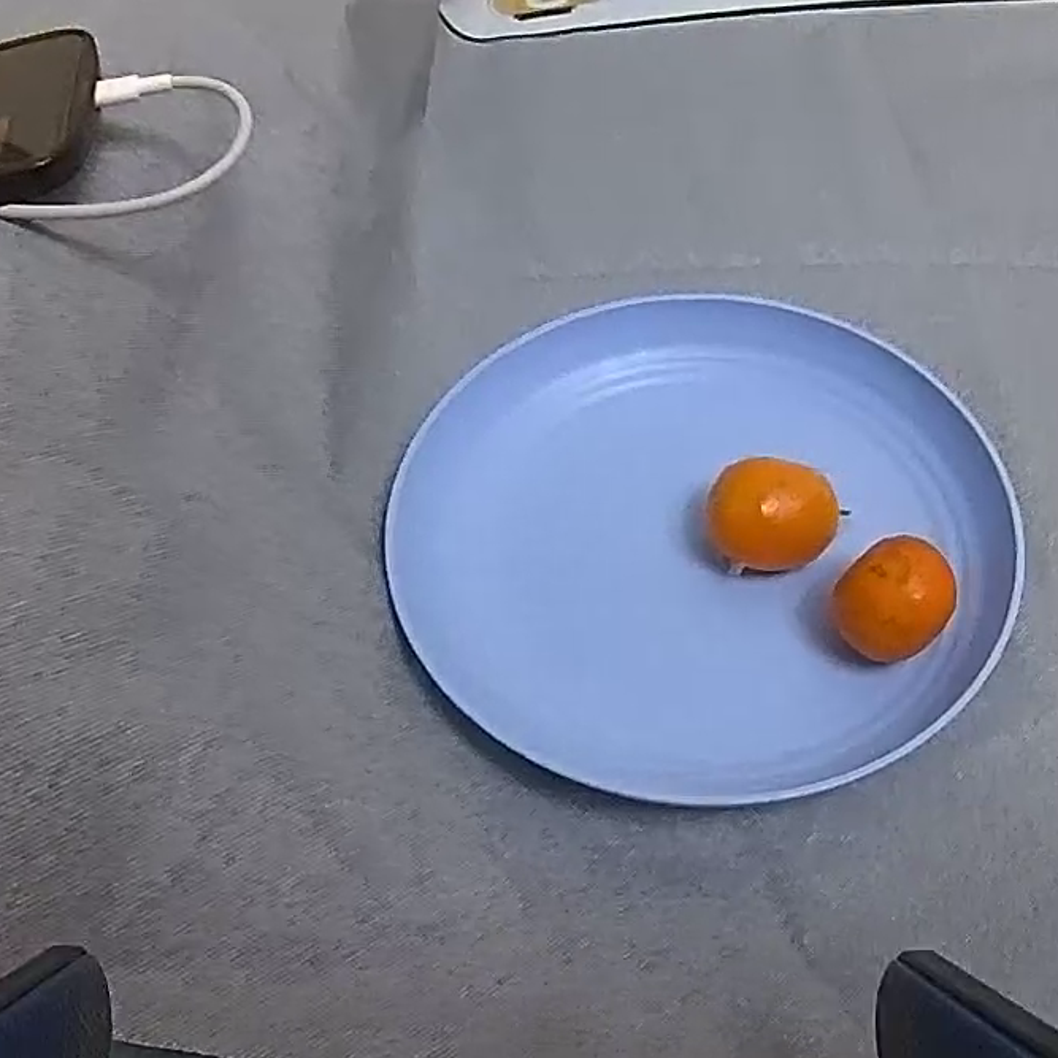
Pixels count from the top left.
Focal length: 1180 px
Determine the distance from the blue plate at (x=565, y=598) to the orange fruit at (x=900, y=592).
About 10.4 centimeters.
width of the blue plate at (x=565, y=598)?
About 20.0 centimeters.
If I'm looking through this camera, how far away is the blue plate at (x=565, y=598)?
About 37.0 centimeters.
